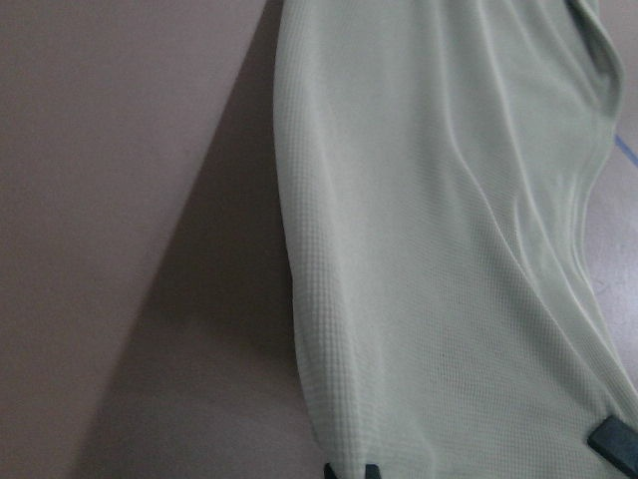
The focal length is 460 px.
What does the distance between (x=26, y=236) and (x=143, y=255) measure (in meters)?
0.046

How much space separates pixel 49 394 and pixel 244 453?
9.6 centimetres

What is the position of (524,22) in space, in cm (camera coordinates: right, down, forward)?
(17.5, -18.7, 39.4)

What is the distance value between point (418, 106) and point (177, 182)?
6.32 inches

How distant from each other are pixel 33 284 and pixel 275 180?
0.408ft

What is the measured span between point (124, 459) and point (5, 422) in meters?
0.049

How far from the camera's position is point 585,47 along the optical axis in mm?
445

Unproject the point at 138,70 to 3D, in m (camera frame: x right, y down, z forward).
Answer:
(-0.084, -0.080, 0.215)

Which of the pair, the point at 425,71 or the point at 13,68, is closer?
the point at 13,68

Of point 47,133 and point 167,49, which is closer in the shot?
point 47,133

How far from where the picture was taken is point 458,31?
332 mm

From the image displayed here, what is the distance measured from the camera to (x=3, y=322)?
0.178 m

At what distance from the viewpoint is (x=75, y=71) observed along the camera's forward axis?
199 millimetres

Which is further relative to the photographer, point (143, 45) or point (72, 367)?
point (143, 45)

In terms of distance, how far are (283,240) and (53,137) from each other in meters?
0.118

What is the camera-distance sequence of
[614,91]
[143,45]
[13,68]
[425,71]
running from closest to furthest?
[13,68], [143,45], [425,71], [614,91]

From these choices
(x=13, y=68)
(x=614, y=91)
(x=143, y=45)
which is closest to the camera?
(x=13, y=68)

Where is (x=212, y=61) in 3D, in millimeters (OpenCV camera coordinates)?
(-55, -93, 238)

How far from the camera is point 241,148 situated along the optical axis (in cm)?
24.4

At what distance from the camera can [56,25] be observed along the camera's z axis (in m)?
0.196

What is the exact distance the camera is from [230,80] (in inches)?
9.55

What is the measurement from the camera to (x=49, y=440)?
7.26 inches

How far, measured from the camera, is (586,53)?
445 mm
